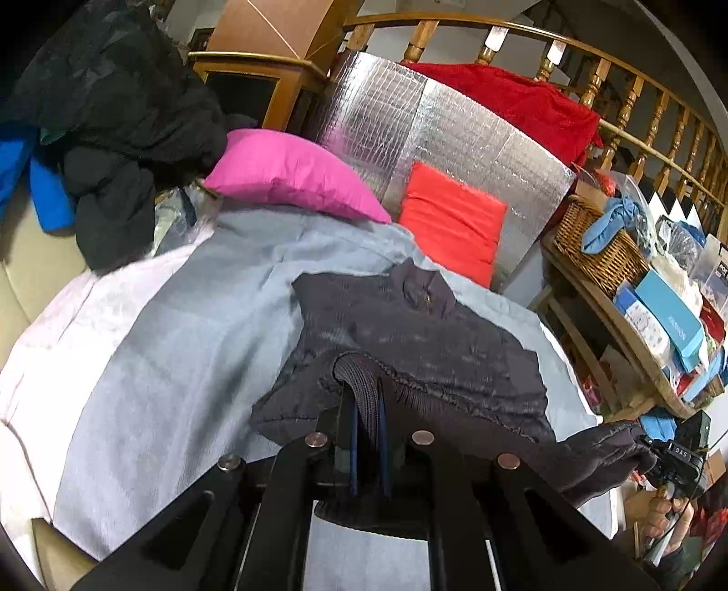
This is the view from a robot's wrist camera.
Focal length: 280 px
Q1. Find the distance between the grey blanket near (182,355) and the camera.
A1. Depth: 307 millimetres.

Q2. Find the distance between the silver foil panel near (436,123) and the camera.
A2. Depth: 825 millimetres.

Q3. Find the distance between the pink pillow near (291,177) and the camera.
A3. Depth: 475 millimetres.

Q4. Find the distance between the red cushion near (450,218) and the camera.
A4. Depth: 917 millimetres.

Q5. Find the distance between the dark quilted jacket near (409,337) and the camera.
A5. Depth: 430 millimetres.

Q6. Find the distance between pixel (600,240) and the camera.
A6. Depth: 632 millimetres.

